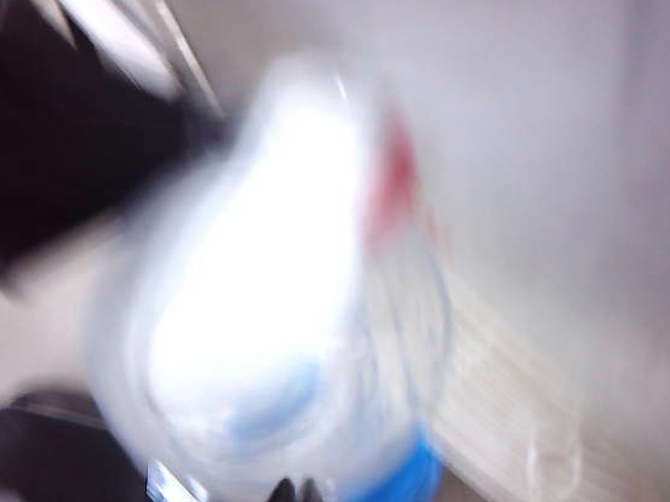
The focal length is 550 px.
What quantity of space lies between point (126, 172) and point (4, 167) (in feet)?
0.102

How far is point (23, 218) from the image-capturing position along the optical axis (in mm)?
146

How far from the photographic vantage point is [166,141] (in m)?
0.159

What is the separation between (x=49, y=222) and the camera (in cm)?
15.2

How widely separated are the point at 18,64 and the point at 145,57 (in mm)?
29

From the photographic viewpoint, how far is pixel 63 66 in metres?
0.129

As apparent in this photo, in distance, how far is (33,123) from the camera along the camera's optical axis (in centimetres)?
13.2

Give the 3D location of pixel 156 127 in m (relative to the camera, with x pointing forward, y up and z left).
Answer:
(0.154, 0.034, 0.049)

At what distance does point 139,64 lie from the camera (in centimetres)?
13.9

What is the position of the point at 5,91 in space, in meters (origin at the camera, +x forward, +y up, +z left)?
(0.124, 0.035, 0.073)

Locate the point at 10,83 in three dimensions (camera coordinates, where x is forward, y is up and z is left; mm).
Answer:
(124, 37, 71)

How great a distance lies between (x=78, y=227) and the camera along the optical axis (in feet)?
0.526

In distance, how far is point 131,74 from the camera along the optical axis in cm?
13.9

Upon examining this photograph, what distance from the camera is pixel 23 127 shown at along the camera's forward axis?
13.1 cm

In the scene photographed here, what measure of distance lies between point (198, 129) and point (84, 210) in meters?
0.039
